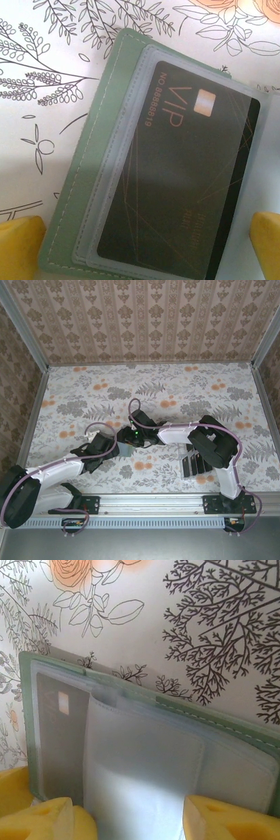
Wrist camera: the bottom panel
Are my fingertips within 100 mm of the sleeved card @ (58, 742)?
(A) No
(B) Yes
B
